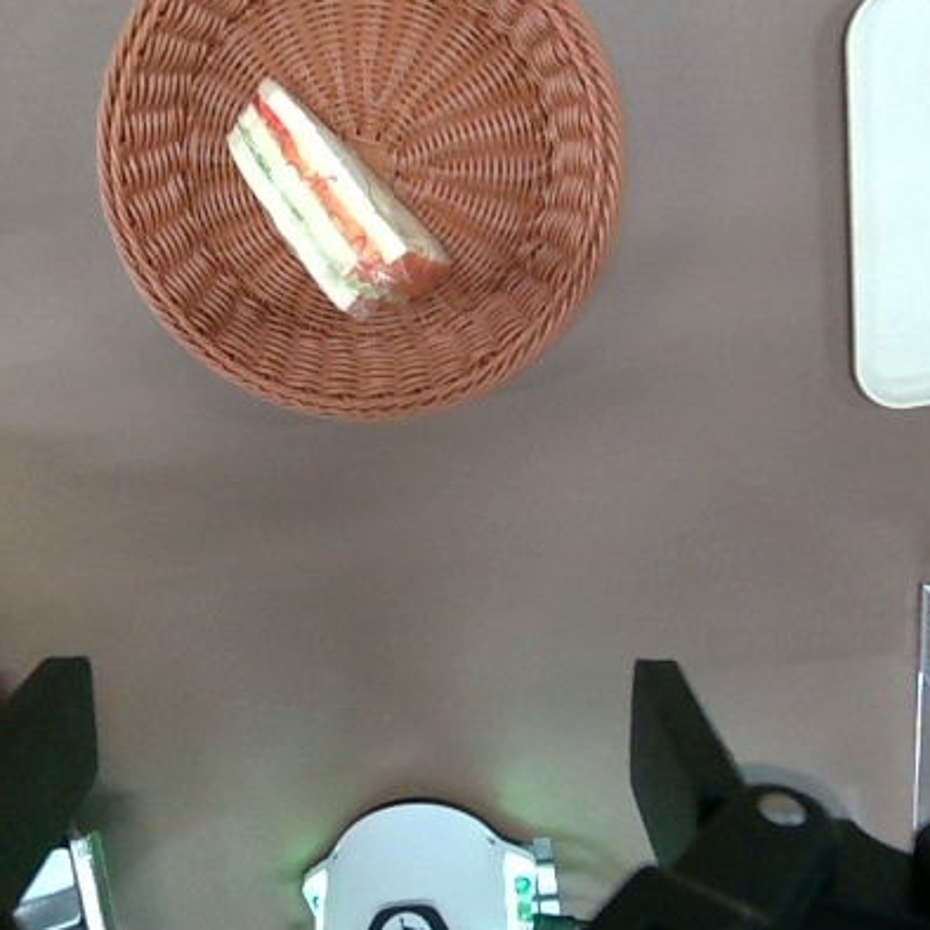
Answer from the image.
Q1. How far ahead of the fingertips is the plastic-wrapped sandwich seen at column 350, row 232, measured along the gripper's pointing direction, in mm? Return JSON.
A1. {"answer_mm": 316}

Q2. Determine whether the reddish-brown wicker basket seen at column 414, row 24 is within 300 millimetres of the end-effector fingertips. Return JSON.
A2. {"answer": false}

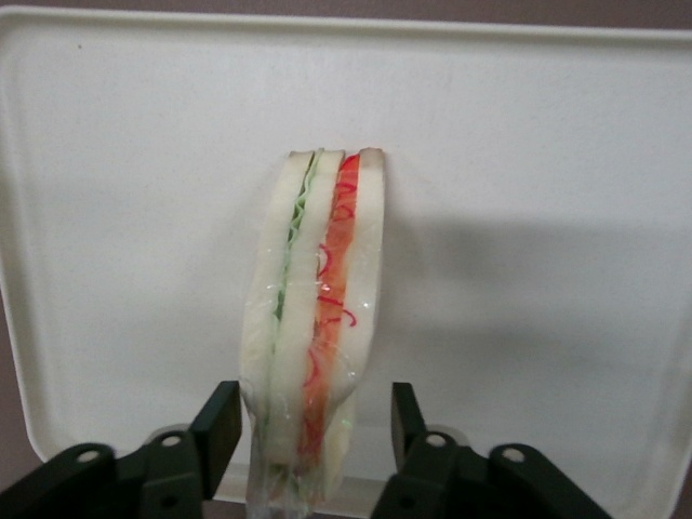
Q3. How far ahead of the fingertips is the tray seen at column 534, row 321, measured along the gripper's pointing direction, in mm? Return JSON.
A3. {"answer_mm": 53}

Q4. Determine whether the plastic-wrapped sandwich seen at column 308, row 323 is within 27 millimetres of the end-effector fingertips. Return JSON.
A4. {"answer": false}

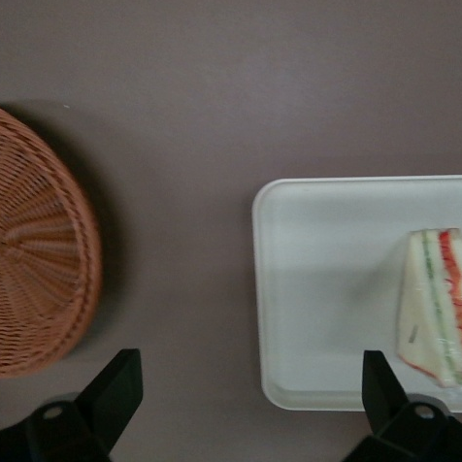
Q5. How far ahead of the fingertips is the tray seen at column 331, row 234, measured along the gripper's pointing direction, in mm? Return JSON.
A5. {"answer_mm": 226}

Q6. Determine whether the reddish-brown wicker basket seen at column 35, row 253 is within 200 millimetres of the end-effector fingertips. Return JSON.
A6. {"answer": false}

